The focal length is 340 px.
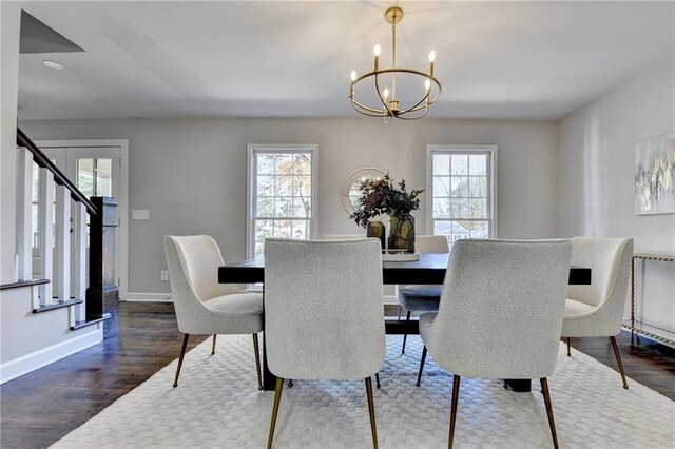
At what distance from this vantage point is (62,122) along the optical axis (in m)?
4.49

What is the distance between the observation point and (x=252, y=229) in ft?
14.4

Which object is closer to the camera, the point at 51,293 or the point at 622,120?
the point at 51,293

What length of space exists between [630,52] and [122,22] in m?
3.78

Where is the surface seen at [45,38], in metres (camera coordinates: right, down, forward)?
(-2.22, -1.42, 2.61)

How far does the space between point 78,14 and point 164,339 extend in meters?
2.46

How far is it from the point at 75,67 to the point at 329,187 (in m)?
2.76

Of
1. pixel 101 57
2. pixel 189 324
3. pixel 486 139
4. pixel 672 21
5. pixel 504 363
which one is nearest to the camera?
pixel 504 363

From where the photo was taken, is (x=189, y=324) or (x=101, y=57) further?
(x=101, y=57)

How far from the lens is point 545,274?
1265 millimetres

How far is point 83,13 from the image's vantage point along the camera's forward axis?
2.25m

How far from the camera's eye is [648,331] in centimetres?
273

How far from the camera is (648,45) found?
2.58 m

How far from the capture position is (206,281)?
7.31ft

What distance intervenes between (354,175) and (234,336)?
2401 mm

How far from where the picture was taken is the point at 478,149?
14.4 feet

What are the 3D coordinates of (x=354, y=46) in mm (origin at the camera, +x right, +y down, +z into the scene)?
(133, -1357, 2611)

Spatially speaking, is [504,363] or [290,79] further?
[290,79]

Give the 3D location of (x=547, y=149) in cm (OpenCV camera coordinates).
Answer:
(269, -97, 438)

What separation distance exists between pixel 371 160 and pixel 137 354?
10.5 ft

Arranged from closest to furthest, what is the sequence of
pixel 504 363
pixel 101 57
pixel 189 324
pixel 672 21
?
1. pixel 504 363
2. pixel 189 324
3. pixel 672 21
4. pixel 101 57

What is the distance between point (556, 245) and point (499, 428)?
0.92 meters

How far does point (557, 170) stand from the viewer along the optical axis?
4367mm
